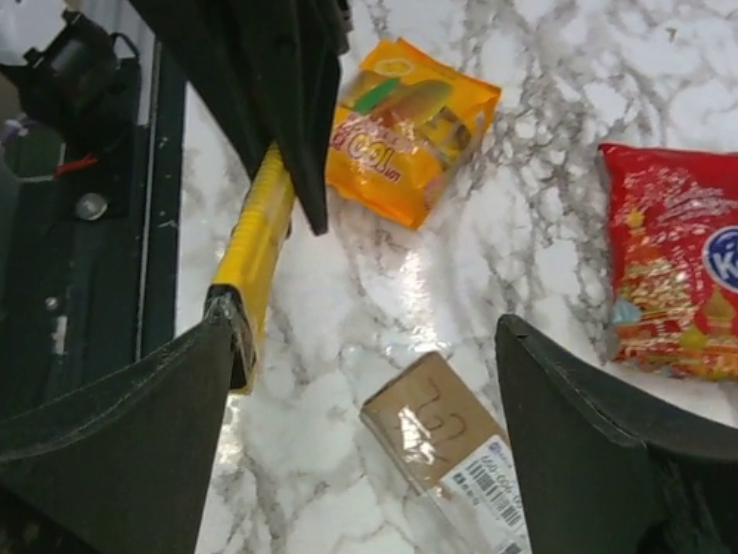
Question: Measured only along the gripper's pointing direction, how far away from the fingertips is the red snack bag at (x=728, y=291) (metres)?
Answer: 0.202 m

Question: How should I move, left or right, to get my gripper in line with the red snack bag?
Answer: Right

